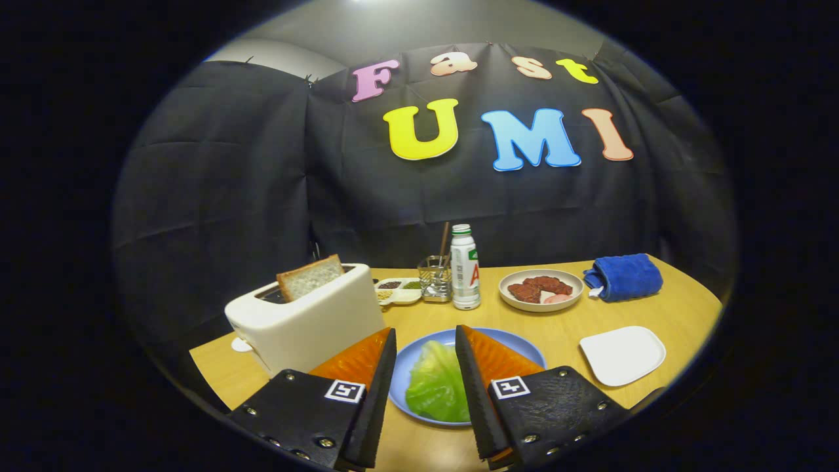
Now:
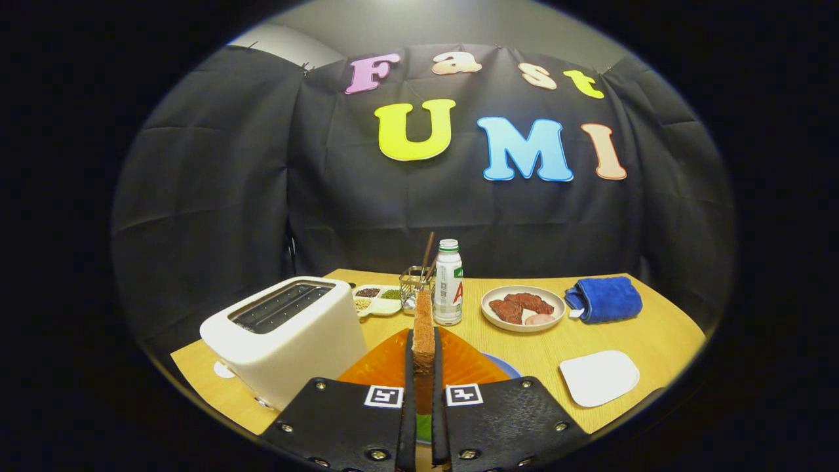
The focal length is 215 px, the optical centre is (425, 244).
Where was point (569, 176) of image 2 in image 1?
[576, 160]
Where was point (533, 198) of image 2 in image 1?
[544, 185]
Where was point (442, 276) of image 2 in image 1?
[457, 259]
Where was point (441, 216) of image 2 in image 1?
[457, 209]
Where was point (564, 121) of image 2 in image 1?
[564, 109]
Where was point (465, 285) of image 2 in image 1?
[483, 271]
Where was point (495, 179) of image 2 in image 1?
[506, 170]
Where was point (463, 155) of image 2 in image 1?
[472, 150]
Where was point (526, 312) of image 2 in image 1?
[544, 294]
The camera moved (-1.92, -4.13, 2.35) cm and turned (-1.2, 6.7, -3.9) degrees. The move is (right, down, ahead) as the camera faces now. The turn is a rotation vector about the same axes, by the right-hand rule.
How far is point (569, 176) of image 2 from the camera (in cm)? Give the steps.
In image 1: (576, 160)
Lens distortion: too large to triangulate
Depth ≈ 61.4 cm
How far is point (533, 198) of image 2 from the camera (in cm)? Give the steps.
In image 1: (544, 185)
Lens distortion: too large to triangulate
Depth ≈ 66.0 cm
